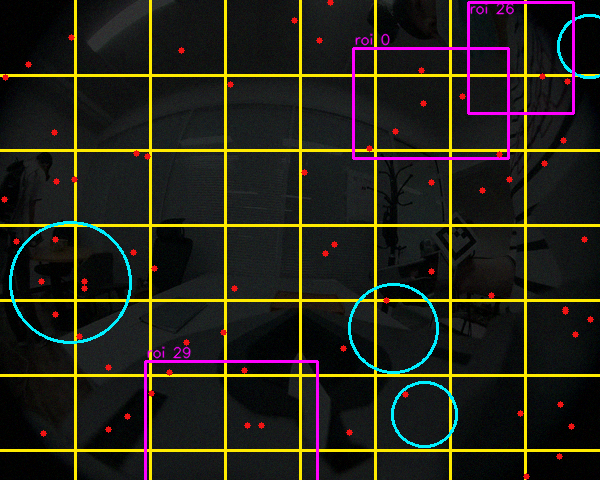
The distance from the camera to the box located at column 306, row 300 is 493 millimeters.
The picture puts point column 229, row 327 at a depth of 77 millimeters.
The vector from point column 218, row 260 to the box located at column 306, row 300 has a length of 868 millimeters.
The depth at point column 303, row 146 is 1141 millimeters.
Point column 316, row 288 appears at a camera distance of 875 millimeters.
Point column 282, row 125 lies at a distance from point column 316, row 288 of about 1442 millimeters.
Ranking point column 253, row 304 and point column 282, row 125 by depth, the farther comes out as point column 282, row 125.
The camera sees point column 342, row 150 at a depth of 1188 millimeters.
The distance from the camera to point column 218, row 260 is 1032 millimeters.
